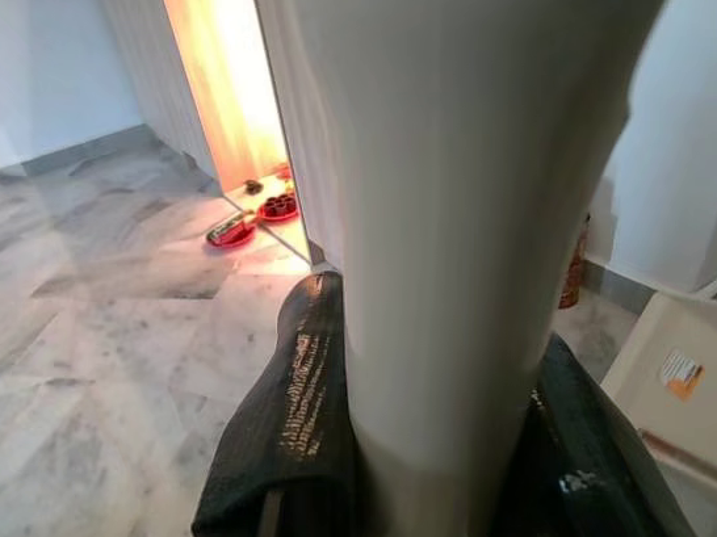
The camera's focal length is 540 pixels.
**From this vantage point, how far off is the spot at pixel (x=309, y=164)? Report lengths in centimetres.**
127.7 centimetres

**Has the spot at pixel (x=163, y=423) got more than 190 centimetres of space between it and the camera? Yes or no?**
no

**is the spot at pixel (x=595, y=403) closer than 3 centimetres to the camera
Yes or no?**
no

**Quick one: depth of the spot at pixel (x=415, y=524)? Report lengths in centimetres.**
6.6 centimetres

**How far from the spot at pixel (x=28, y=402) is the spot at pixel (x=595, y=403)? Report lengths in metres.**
1.441 metres

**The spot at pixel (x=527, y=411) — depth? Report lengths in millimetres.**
63 millimetres

